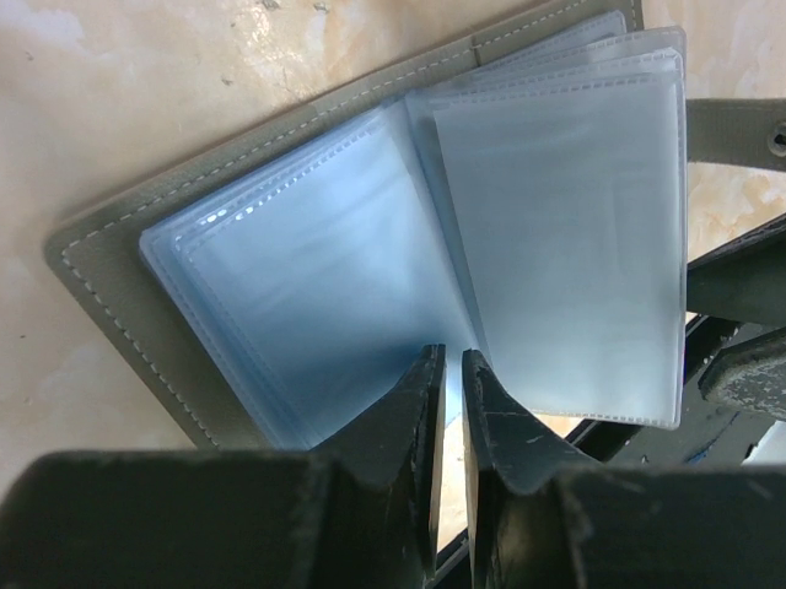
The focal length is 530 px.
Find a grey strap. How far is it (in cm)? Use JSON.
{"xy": [775, 134], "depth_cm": 15.2}
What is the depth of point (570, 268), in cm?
13.5
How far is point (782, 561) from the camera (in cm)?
3.0
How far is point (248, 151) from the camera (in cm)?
11.1
